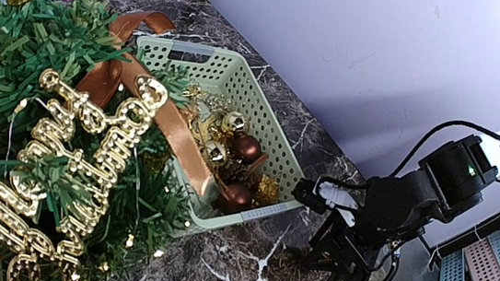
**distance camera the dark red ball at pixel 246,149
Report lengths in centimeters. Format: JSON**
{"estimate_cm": 49.1}

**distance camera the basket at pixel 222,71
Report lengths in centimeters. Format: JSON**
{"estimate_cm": 55.9}

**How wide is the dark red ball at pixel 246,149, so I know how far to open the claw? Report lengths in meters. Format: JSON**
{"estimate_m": 0.044}

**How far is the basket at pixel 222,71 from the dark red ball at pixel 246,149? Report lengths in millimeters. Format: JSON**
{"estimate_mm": 158}

